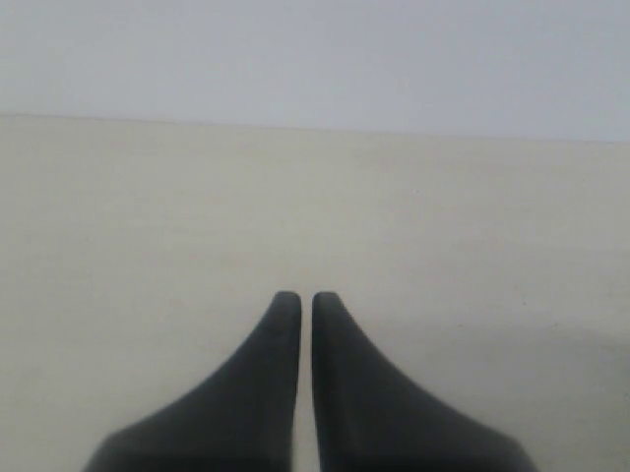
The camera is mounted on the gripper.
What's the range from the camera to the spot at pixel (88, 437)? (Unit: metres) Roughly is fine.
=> 0.29 m
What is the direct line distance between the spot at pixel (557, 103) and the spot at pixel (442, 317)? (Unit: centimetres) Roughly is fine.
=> 40 cm
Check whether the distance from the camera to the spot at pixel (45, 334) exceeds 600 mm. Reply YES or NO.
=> NO
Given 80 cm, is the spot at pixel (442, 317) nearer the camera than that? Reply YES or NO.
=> YES
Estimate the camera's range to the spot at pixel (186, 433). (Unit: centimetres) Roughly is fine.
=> 6 cm
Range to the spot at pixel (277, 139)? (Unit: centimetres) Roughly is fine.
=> 64 cm
